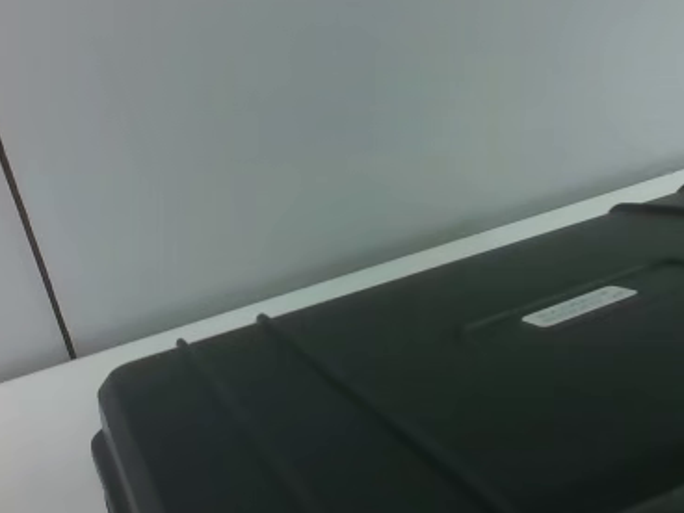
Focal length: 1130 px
point (x=164, y=223) distance to camera (millimetres)	492
depth reading for point (x=25, y=166) (millimetres)	438
point (x=313, y=80) distance from lens (millimetres)	467
distance from camera to point (x=201, y=99) (millimetres)	450
point (x=134, y=28) z-depth (millimetres)	412
point (x=279, y=149) camera distance (millimetres)	487
point (x=350, y=21) distance to camera (millimetres)	453
